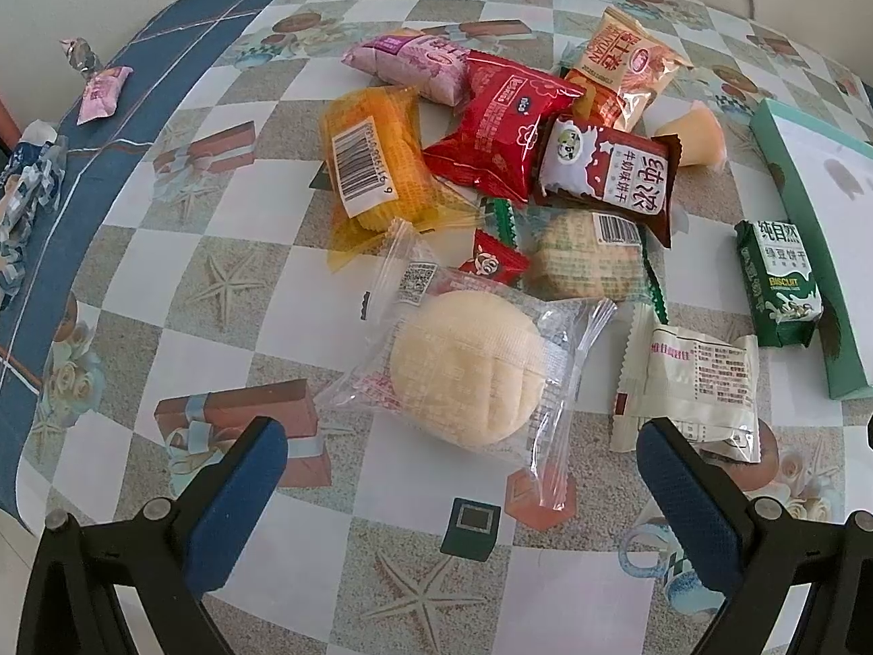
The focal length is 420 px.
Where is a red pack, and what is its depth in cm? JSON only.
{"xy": [493, 260], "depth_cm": 18.4}
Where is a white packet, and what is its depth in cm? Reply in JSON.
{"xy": [691, 378], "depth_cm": 15.7}
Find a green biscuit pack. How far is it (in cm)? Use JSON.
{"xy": [781, 287], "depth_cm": 16.8}
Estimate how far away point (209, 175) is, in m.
0.236
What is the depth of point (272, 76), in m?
0.281
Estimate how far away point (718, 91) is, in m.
0.275
